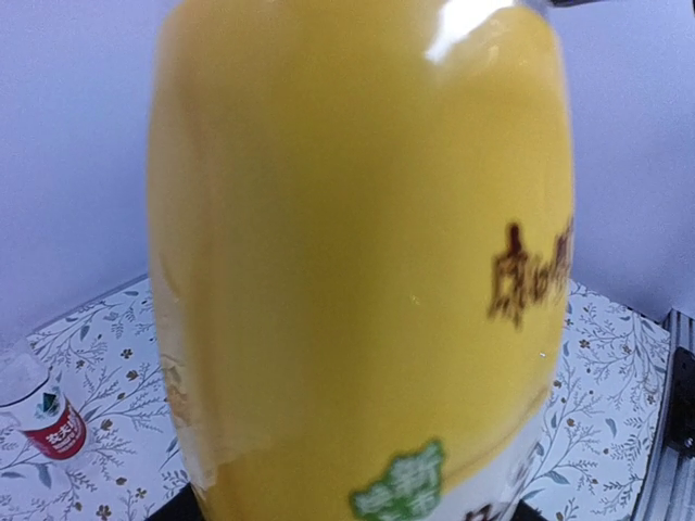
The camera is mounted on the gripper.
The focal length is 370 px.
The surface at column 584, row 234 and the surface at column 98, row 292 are 0.836 m apart.
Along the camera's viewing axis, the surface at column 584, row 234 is 0.562 m out.
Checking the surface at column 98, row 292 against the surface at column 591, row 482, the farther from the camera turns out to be the surface at column 98, row 292.
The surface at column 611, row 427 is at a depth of 0.324 m.
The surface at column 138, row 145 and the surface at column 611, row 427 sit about 0.738 m from each other.
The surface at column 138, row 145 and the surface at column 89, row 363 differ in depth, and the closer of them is the surface at column 89, row 363.
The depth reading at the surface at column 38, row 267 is 0.422 m.
